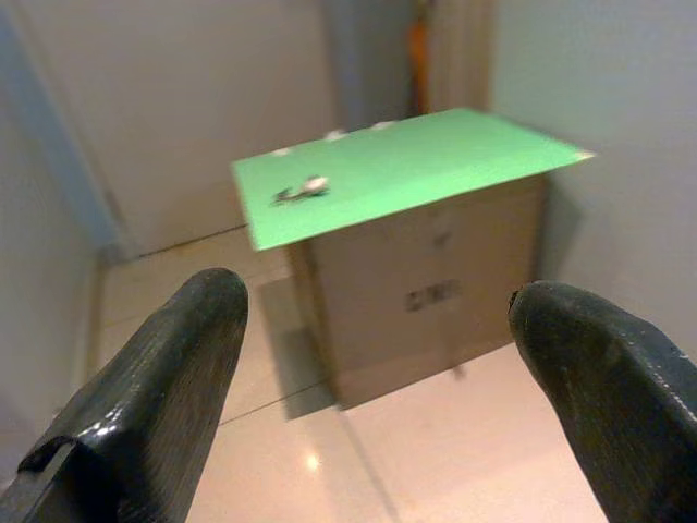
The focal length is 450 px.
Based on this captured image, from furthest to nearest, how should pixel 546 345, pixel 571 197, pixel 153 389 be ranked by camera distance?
1. pixel 571 197
2. pixel 546 345
3. pixel 153 389

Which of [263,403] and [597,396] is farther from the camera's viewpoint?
[263,403]

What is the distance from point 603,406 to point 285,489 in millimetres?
904

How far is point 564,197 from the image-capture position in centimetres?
90.7

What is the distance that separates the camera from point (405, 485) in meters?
0.835

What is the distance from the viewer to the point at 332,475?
865mm

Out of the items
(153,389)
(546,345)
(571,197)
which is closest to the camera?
(153,389)

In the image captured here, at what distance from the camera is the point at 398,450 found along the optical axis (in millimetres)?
887

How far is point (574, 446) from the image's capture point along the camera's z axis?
0.083m

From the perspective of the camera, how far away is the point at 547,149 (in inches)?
32.55

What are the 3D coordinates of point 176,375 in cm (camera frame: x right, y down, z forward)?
(-2.7, 1.7, 6.7)

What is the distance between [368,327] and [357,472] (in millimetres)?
281

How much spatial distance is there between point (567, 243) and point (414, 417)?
49.0 centimetres

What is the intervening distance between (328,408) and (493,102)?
2.565 ft

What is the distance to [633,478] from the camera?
6.6cm

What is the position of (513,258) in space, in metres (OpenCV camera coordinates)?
(0.343, -0.005, 0.944)

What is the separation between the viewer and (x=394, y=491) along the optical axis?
2.714 ft

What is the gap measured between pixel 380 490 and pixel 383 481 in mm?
19

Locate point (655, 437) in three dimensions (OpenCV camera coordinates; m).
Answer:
(0.042, 0.024, 0.061)

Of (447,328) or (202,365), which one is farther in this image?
(447,328)

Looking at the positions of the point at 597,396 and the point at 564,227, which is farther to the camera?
the point at 564,227

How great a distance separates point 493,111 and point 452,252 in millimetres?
377

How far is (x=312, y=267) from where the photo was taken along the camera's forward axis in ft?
2.615
